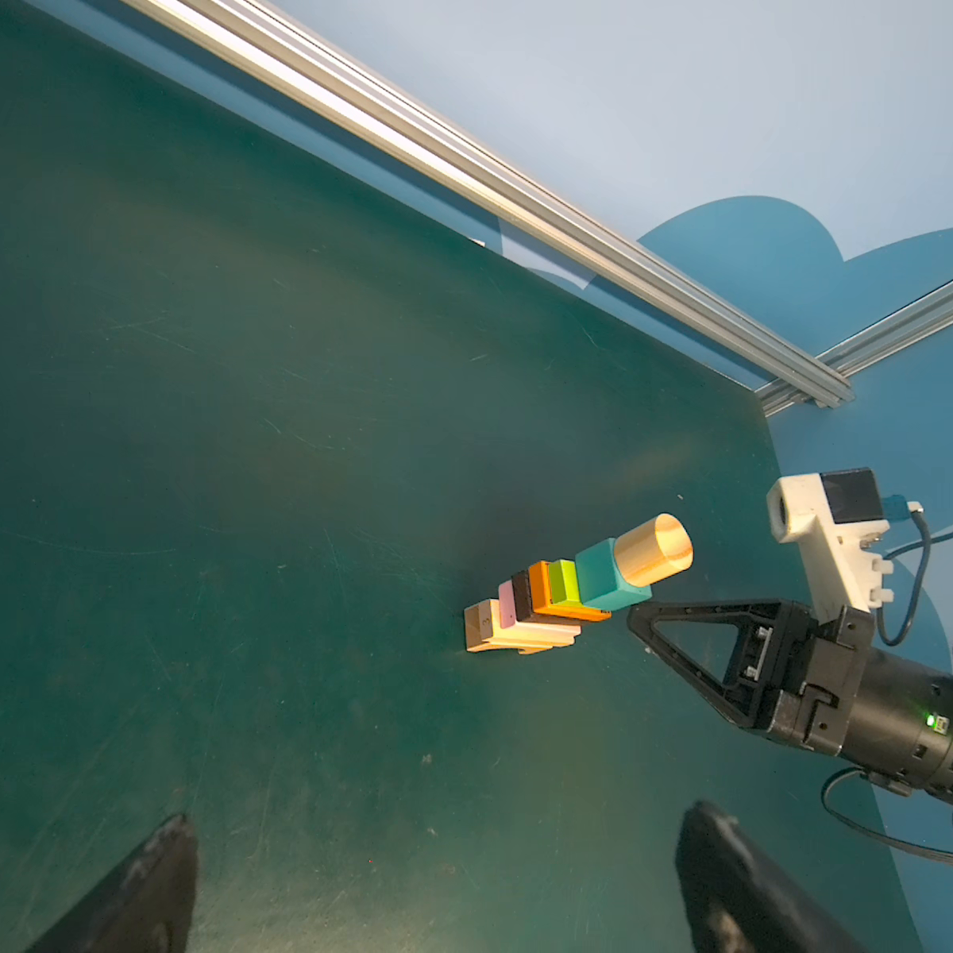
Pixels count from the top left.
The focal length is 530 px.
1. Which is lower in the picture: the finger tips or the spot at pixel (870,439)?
the finger tips
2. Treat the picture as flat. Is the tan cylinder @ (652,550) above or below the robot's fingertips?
above
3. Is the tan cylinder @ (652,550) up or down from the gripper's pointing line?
down
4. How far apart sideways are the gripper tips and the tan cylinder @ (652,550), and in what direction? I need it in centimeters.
11.5 to the right
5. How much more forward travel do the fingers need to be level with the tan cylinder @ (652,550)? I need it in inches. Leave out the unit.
7.1
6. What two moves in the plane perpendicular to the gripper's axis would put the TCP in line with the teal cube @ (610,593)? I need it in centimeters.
10.1 to the right; 8.3 down
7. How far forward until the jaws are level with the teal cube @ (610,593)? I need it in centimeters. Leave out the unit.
19.3
